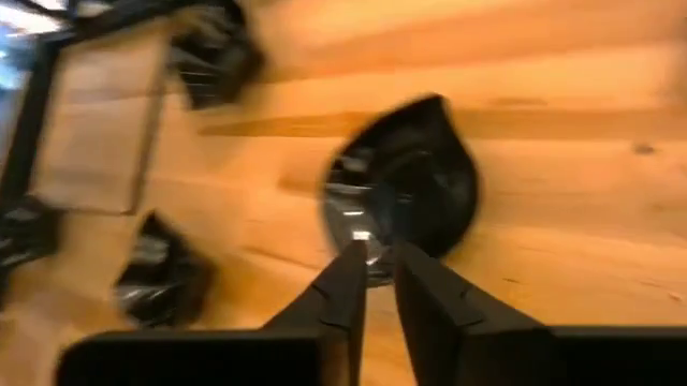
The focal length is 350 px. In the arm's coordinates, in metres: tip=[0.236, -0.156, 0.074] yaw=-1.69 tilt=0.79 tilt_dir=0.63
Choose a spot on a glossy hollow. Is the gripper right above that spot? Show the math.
Glossy hollow: at (399, 196)
Spot straight below the gripper: (465, 255)
Gap right in the picture ~ -0.019 m
Gap up in the picture ~ 0.028 m
Picture right, in the arm's axes = (cos(yaw), sin(yaw)) = (cos(-1.69), sin(-1.69)) = (-0.119, -0.993)
Picture up, in the arm's axes = (-sin(yaw), cos(yaw)) = (0.993, -0.119)
Move = gap right * picture right + gap up * picture up = -0.019 * (-0.119, -0.993) + 0.028 * (0.993, -0.119) = (0.030, 0.016) m
Goal = tip + move = (0.236, -0.156) + (0.030, 0.016) = (0.266, -0.140) m
Length of the move = sqrt(0.030**2 + 0.016**2) = 0.034 m
Lined up (within 0.02 m)? 0.034 >= 0.02, so no
